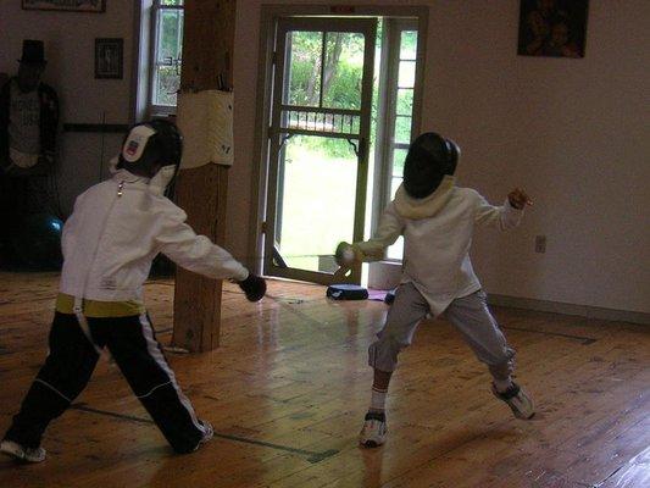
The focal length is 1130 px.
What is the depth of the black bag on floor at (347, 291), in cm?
787.5
